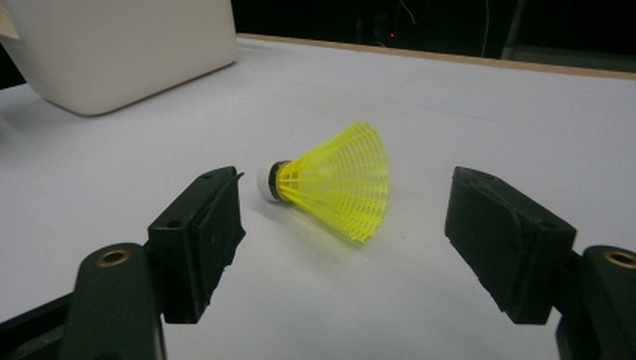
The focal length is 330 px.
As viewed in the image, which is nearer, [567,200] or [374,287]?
[374,287]

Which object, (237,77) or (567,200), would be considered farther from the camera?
(237,77)

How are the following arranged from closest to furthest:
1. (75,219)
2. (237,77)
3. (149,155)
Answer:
1. (75,219)
2. (149,155)
3. (237,77)

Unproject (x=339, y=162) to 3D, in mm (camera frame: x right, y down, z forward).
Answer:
(13, -10, 190)

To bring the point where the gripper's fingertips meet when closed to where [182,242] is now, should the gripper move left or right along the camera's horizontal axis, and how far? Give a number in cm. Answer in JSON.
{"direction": "left", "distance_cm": 3.6}

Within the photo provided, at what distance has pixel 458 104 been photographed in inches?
12.69

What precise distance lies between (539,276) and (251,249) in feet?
0.476

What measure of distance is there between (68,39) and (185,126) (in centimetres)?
13.4

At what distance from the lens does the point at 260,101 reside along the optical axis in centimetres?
36.6

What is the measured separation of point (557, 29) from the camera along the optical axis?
1.246m

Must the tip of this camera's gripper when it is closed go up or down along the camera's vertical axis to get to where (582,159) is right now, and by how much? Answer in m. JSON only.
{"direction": "up", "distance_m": 0.021}

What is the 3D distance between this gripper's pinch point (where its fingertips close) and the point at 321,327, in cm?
6.8

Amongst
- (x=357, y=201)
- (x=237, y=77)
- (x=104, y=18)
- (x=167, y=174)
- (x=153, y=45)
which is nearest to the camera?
(x=357, y=201)

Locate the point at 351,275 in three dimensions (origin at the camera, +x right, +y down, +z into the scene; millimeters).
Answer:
(18, 49, 167)

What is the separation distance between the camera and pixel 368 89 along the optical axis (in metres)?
0.372

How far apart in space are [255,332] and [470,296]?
10.1cm

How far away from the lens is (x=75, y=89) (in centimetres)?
33.9

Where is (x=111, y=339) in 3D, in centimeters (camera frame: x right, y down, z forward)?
(-2.9, 2.3, 4.6)

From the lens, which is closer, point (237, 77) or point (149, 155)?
point (149, 155)

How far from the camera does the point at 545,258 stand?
7.0 cm

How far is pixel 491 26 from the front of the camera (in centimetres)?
136.2

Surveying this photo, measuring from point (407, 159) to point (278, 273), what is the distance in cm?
13.5

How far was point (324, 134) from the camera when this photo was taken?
292mm

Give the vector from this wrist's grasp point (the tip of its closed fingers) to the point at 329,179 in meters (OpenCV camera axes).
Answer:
(-0.002, -0.007, 0.076)

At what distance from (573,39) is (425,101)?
132.9cm

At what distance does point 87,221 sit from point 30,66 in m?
0.255

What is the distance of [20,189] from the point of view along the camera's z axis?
0.256 metres
